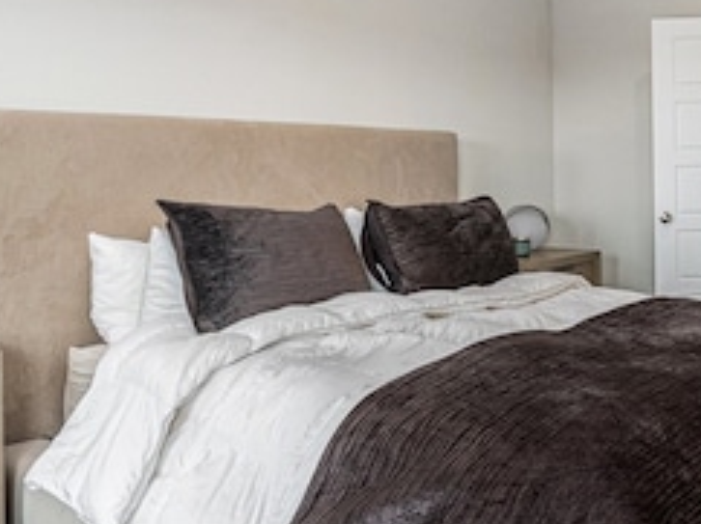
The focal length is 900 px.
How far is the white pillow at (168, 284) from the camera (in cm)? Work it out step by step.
Edges: (159, 226), (166, 326)
Real size ≈ 32.6 cm
Size in the image = √((166 − 159)² + (326 − 226)²) = 100 px
Depth = focal length × real size / size in the image = 900 × 32.6 / 100 = 293.4 cm
